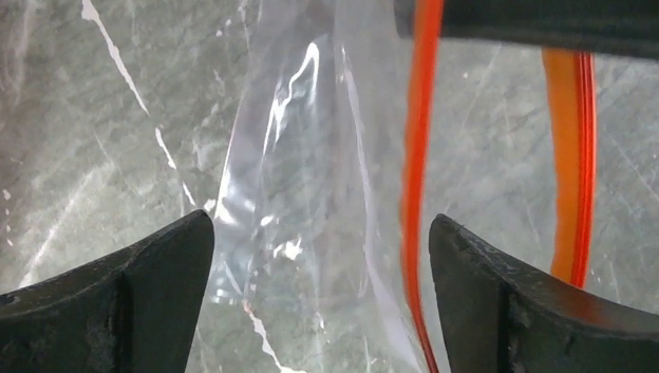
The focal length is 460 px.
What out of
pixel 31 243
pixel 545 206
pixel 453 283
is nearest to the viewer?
pixel 453 283

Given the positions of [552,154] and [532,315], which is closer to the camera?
[532,315]

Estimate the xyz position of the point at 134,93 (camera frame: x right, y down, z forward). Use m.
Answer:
(-0.132, -0.063, 0.308)

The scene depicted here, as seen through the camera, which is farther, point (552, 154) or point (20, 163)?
point (552, 154)

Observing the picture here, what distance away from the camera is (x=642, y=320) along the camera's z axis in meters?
0.07

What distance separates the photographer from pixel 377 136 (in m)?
0.32

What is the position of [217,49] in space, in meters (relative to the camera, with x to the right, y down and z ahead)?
(-0.079, -0.096, 0.316)

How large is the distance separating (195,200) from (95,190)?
65mm

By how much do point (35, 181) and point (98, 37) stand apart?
0.10 metres

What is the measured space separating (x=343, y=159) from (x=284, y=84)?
2.63 inches

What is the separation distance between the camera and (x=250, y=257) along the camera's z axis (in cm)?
29.7

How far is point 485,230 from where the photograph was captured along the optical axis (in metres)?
0.31

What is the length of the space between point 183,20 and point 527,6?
0.28m

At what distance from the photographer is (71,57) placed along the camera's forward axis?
1.011 ft

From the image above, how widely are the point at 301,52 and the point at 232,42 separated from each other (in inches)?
1.92

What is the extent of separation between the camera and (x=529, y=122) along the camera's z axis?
1.065 feet

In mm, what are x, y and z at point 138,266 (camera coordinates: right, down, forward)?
(-40, 17, 97)

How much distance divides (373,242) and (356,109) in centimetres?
9.2

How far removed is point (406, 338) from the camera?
29.6 cm

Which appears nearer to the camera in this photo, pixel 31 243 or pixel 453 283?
pixel 453 283

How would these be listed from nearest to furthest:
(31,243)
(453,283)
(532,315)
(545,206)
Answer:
(532,315) < (453,283) < (31,243) < (545,206)

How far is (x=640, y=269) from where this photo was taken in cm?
31.3

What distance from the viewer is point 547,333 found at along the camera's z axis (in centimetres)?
6.7
